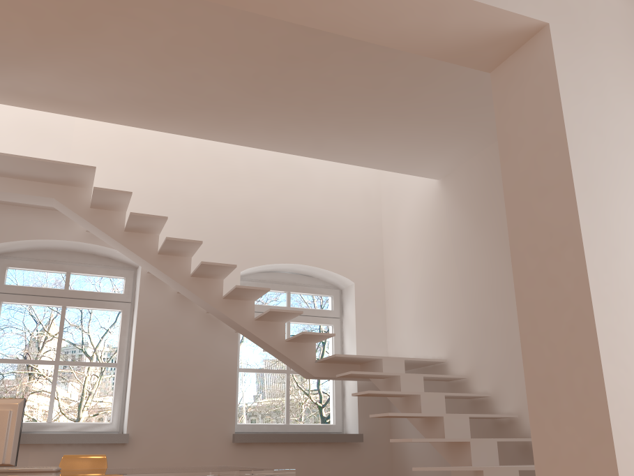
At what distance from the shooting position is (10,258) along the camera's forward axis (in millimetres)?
5912

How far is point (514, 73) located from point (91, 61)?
9.11ft

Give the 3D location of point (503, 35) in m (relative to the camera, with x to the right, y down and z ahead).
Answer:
(1.02, -1.10, 3.35)

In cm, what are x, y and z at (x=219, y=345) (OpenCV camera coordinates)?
(-96, 106, 607)

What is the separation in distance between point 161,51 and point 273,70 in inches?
30.4

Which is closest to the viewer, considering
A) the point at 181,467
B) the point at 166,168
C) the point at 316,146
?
the point at 181,467

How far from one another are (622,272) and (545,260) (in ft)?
1.14

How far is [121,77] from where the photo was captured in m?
4.41

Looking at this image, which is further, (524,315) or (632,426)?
(524,315)

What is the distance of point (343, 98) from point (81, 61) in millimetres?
1878

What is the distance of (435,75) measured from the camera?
4419mm

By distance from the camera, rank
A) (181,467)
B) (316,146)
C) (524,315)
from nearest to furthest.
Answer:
(524,315) < (181,467) < (316,146)

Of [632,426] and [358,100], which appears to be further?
[358,100]

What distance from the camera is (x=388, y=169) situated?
5.94 m

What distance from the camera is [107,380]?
24.8 ft

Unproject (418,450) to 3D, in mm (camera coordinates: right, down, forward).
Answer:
(980, 2043, 5972)

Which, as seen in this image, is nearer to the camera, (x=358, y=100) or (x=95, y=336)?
(x=358, y=100)

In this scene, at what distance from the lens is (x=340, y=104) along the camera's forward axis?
15.7 ft

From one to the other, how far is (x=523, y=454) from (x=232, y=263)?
10.7 feet

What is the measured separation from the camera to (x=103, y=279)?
789 centimetres

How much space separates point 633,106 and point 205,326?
4.24 m

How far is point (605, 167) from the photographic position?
10.1 ft

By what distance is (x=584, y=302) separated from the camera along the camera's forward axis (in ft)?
9.25
